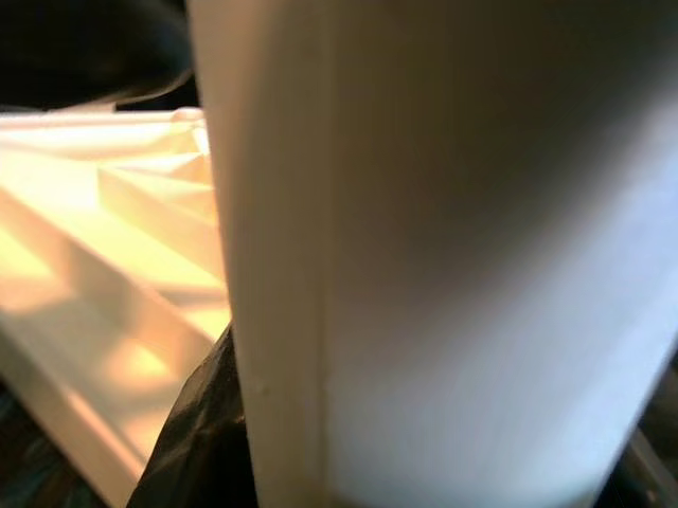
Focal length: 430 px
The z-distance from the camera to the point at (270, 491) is 0.061 m.
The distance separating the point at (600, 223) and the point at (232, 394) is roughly 0.053 m.
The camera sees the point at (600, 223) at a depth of 0.047 m.
